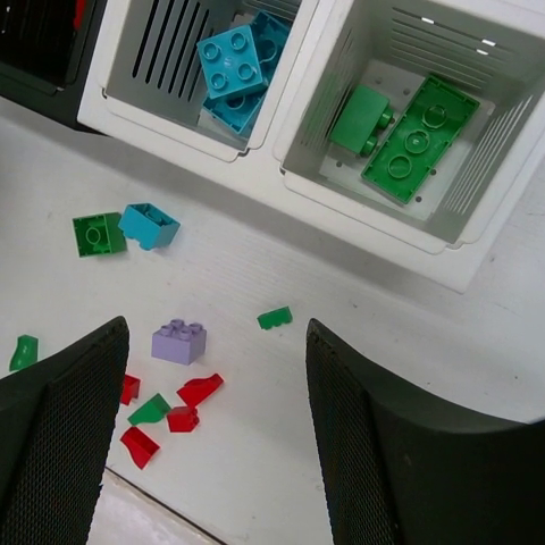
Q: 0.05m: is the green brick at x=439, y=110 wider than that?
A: No.
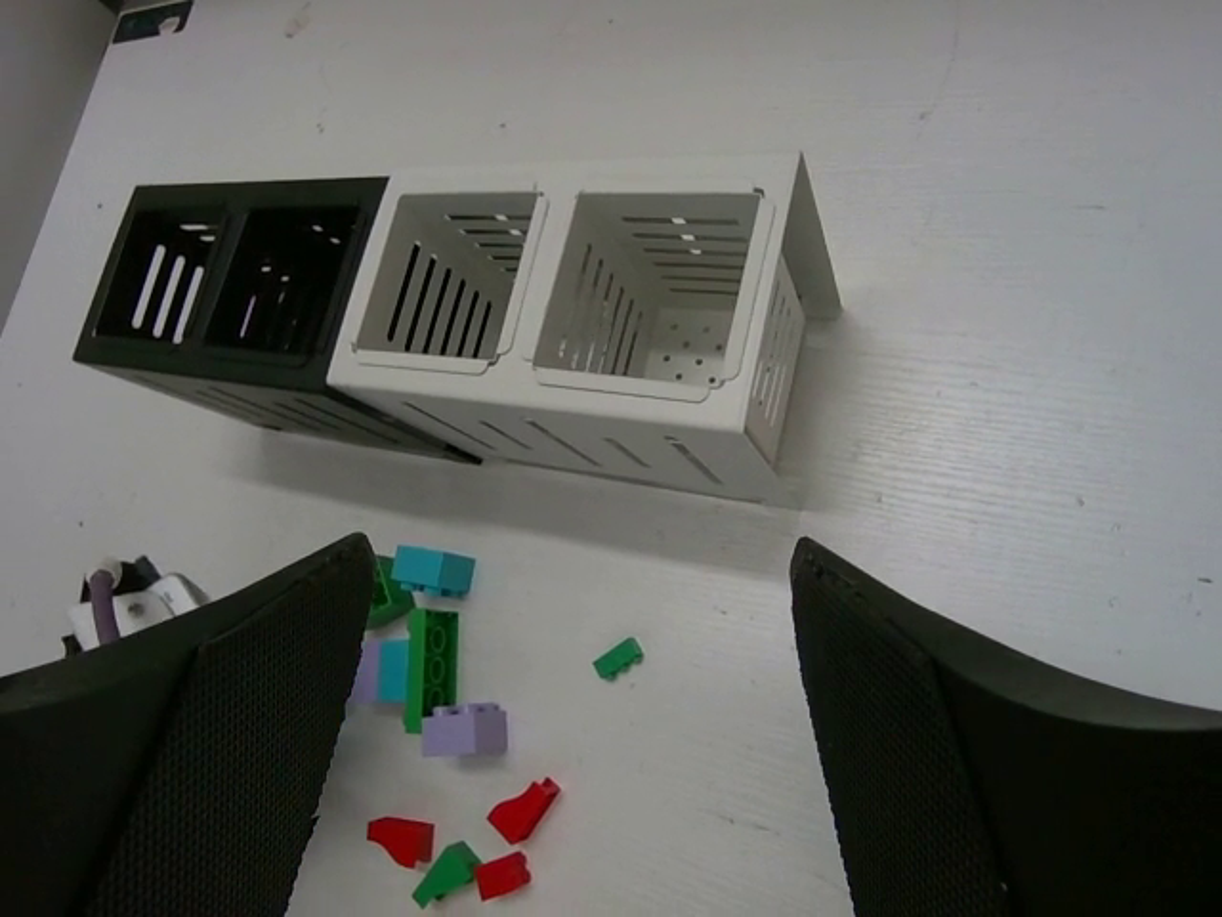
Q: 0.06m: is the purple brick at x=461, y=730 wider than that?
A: No.
